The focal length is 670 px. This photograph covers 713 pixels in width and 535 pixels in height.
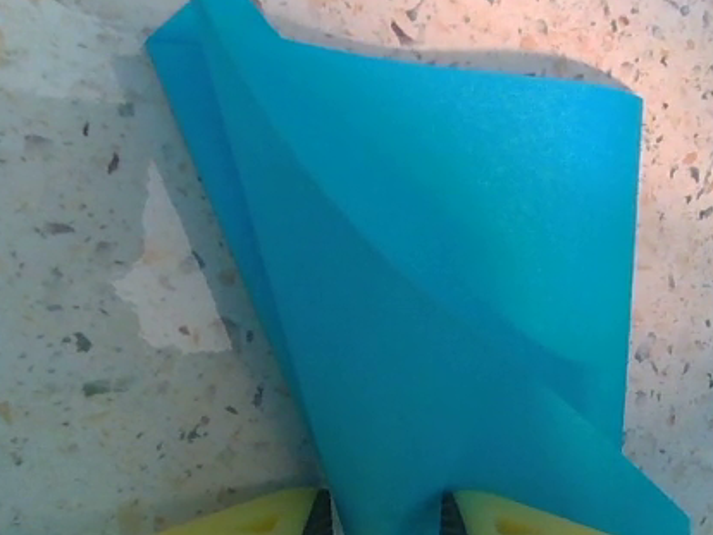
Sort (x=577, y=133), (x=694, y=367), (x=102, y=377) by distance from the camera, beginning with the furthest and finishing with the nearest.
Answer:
1. (x=694, y=367)
2. (x=577, y=133)
3. (x=102, y=377)

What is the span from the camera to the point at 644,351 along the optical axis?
0.121m

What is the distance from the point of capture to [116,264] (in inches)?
3.15

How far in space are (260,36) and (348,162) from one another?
0.019 m

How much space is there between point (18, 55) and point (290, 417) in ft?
0.179

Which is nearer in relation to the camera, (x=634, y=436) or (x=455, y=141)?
(x=455, y=141)

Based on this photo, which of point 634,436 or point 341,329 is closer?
point 341,329

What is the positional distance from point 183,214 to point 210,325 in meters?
0.015

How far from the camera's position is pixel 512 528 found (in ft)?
0.251

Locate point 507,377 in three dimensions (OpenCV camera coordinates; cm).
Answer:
(2.3, 1.6, 10.0)

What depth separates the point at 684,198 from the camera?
122 mm

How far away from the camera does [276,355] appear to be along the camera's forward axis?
8.9cm

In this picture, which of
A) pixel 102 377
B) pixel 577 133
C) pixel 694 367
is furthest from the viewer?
pixel 694 367

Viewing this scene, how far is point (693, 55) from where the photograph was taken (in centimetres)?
11.9

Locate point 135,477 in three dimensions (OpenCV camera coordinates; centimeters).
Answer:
(-2.7, 2.6, 8.3)

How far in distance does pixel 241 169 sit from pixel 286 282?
0.049ft

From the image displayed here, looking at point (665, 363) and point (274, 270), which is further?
point (665, 363)

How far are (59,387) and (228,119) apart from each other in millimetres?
37

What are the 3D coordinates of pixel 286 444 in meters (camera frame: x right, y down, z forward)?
(-0.010, 0.024, 0.092)

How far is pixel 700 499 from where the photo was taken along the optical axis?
0.133m

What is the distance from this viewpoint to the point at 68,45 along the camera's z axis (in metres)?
0.076

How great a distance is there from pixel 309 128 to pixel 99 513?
54 mm

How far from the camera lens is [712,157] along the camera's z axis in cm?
12.4
